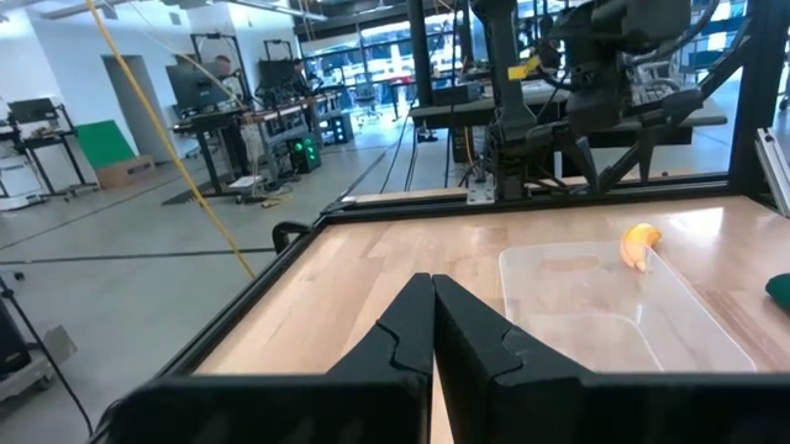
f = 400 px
> Is the container at x=619, y=316 to your left, gripper-wise? Reply YES or NO.
NO.
> How far away from the viewer does the container at x=619, y=316 sit? Measure in centimeters. Digits only.
40.3
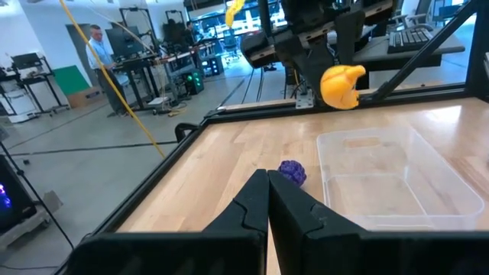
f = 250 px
> Is the container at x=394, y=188 to your left, gripper-wise? Reply YES or NO.
NO.
> How far away from the viewer does the container sit? Measure in centimeters. Digits only.
36.7
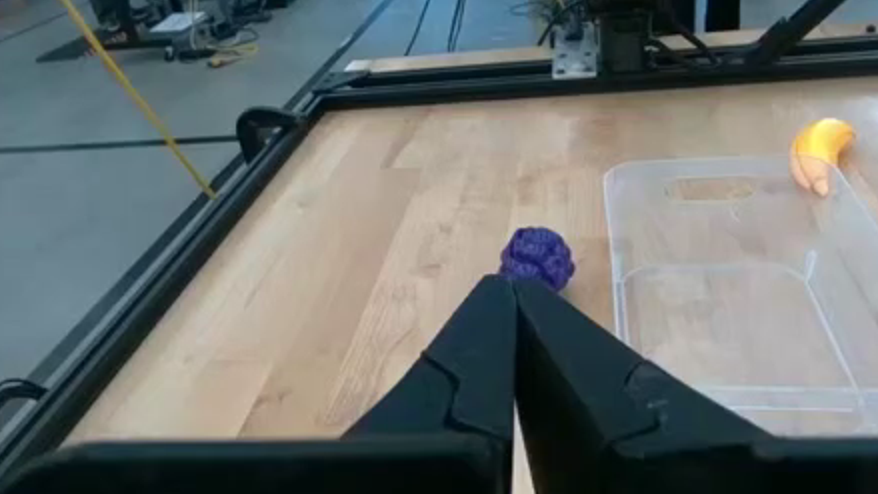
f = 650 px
> Is the container at x=775, y=305 to your left, gripper-wise? Reply YES or NO.
NO.
> How far away from the viewer does the container at x=775, y=305 sit? Measure in centimeters. Digits only.
40.1
